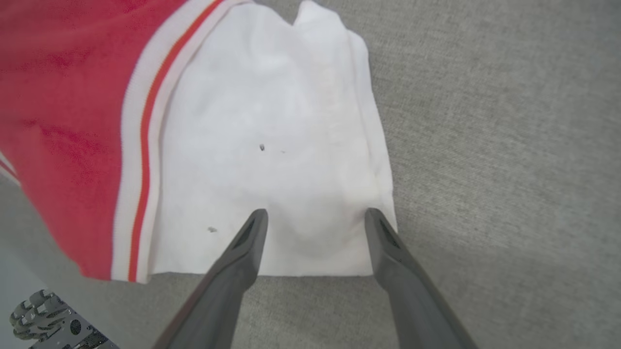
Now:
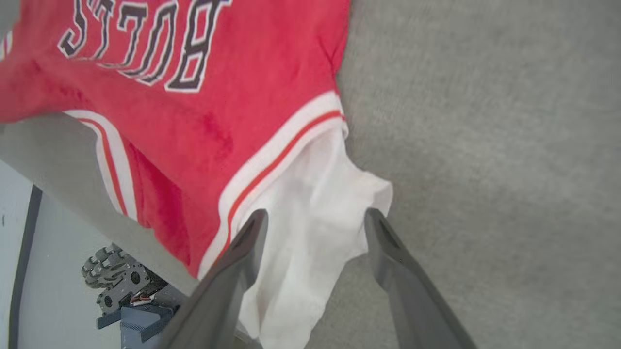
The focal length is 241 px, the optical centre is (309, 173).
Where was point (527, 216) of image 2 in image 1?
[523, 250]
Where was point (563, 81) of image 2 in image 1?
[543, 107]
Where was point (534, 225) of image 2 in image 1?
[531, 260]
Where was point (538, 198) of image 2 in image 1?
[532, 228]
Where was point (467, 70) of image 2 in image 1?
[448, 94]
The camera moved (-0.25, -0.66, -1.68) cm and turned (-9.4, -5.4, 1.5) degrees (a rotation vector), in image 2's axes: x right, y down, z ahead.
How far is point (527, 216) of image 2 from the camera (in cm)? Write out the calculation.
Match in image 1: (523, 250)
Lens distortion: too large to triangulate
Depth by eye ≈ 11.2 cm
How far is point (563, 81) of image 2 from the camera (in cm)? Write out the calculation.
Match in image 1: (543, 107)
Lens distortion: too large to triangulate
Depth by eye ≈ 10.4 cm
